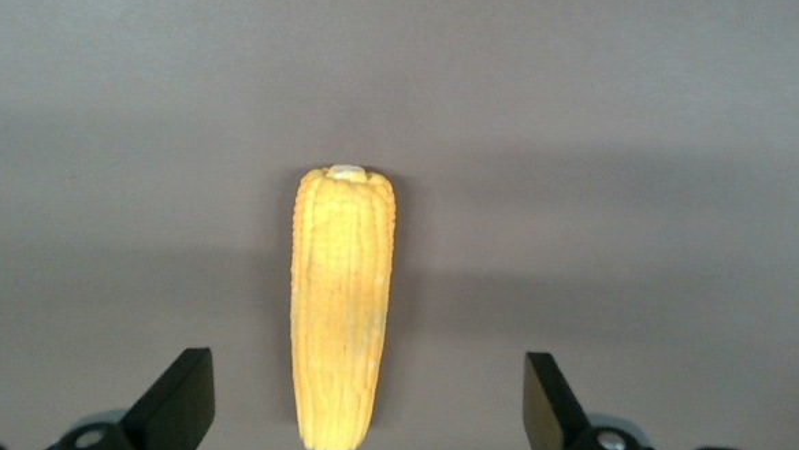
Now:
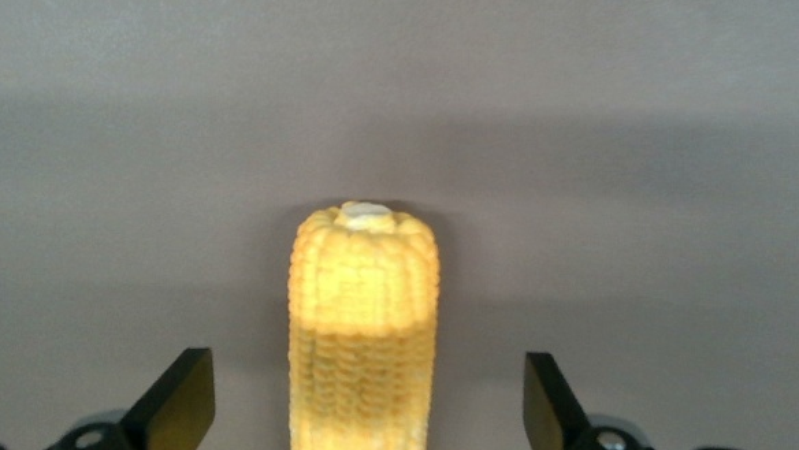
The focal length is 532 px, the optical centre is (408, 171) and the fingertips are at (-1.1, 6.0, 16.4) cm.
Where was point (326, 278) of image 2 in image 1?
[319, 210]
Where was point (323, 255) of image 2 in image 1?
[318, 193]
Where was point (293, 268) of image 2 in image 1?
[297, 205]
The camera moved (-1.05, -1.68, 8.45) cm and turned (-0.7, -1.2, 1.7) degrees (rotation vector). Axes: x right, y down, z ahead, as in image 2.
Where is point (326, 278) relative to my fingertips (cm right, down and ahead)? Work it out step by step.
Match in image 1: (319, 210)
Lens distortion: small
With the camera's turn undone = (319, 210) rotated by (0.7, 1.2, -1.7) degrees = (332, 206)
Shift in y = 206 - 278 = -72 px
Pixels from centre = 206 - 171 = 35 px
Depth = (focal length * move down - pixels from centre * move ahead) / shift = (532 * (-1.68) - 35 * 8.45) / (-72) = (-893.76 - 295.75) / (-72) = -1189.51 / (-72) = 16.5 cm
Right of the camera = (x - centre x) * depth / focal length = (326 - 408) * 16.5 / 532 = -2.5 cm
Down from the camera = (y - centre y) * depth / focal length = (278 - 171) * 16.5 / 532 = 3.3 cm
From the fingertips = (right, down, depth) - fingertips = (-2.5, 3.3, 16.5) - (-1.1, 6.0, 16.4) = (-1.4, -2.7, 0.1) cm
Between the fingers? no
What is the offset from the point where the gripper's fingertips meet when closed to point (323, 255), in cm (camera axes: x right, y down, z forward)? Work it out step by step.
Match in image 1: (318, 193)
Lens distortion: small
With the camera's turn undone = (318, 193) rotated by (0.7, 1.2, -1.7) degrees = (330, 189)
Shift in y = 189 - 255 = -66 px
Pixels from centre = 189 - 171 = 18 px
Depth = (focal length * move down - pixels from centre * move ahead) / shift = (532 * (-1.68) - 18 * 8.45) / (-66) = (-893.76 - 152.1) / (-66) = -1045.86 / (-66) = 15.8 cm
Right of the camera = (x - centre x) * depth / focal length = (323 - 408) * 15.8 / 532 = -2.5 cm
Down from the camera = (y - centre y) * depth / focal length = (255 - 171) * 15.8 / 532 = 2.5 cm
From the fingertips = (right, down, depth) - fingertips = (-2.5, 2.5, 15.8) - (-1.1, 6.0, 16.4) = (-1.4, -3.5, -0.6) cm
Between the fingers? no
